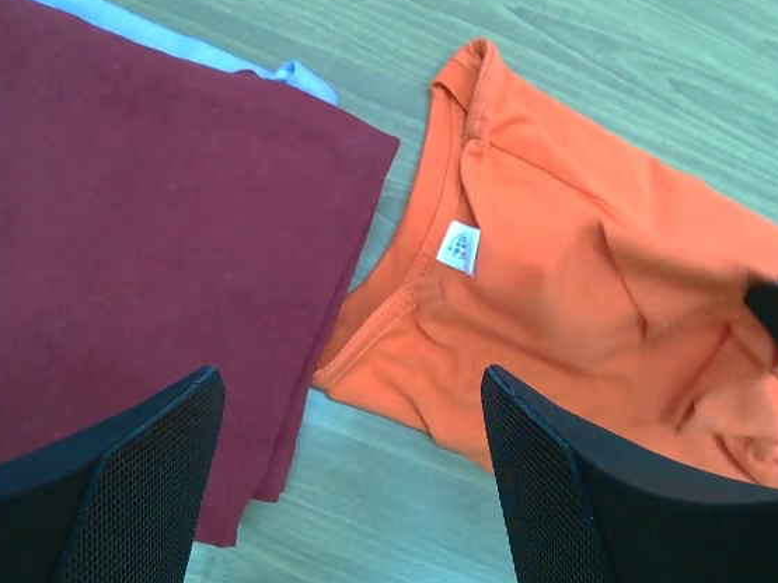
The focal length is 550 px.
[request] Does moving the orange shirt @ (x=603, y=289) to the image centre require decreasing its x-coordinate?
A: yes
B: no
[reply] A
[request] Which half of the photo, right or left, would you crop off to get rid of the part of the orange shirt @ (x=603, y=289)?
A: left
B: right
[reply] B
